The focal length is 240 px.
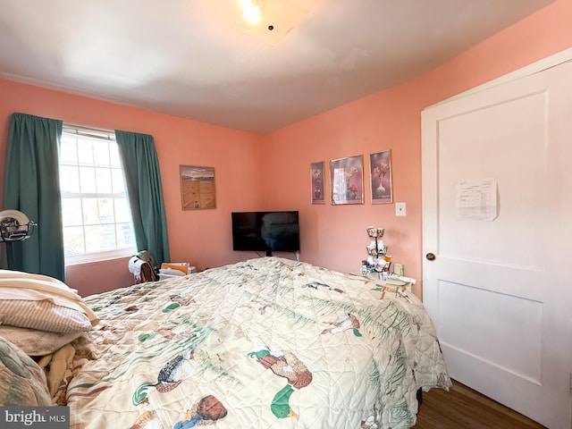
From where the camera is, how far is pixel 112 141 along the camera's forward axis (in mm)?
2467

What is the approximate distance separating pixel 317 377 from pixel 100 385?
0.70 meters

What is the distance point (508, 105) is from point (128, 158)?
3.18 metres

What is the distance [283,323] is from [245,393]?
0.42 m

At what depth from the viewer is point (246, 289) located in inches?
62.1

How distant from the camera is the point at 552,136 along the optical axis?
134 centimetres

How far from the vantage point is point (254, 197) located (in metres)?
3.62

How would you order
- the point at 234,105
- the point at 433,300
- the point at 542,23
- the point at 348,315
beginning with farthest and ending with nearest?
the point at 234,105 > the point at 433,300 > the point at 542,23 > the point at 348,315

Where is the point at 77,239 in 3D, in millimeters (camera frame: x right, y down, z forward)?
(-2024, 247, 2311)

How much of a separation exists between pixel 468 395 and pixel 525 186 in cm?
149

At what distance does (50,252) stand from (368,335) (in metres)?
2.61

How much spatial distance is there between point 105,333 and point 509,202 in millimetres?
2388

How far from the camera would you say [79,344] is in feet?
3.19

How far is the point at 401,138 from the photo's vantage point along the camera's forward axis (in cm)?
218

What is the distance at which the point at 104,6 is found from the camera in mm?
1275

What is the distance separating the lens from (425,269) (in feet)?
6.54

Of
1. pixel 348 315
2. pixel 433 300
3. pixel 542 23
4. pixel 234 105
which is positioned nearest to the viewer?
pixel 348 315

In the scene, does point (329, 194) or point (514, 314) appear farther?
point (329, 194)

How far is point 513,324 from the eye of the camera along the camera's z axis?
154 centimetres

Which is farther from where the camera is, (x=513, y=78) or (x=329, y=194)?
(x=329, y=194)

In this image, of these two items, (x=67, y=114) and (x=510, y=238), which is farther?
(x=67, y=114)

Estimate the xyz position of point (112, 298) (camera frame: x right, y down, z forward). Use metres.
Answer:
(-1.12, 0.54, 1.53)

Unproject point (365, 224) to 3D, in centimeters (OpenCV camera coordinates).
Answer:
(84, 11, 252)
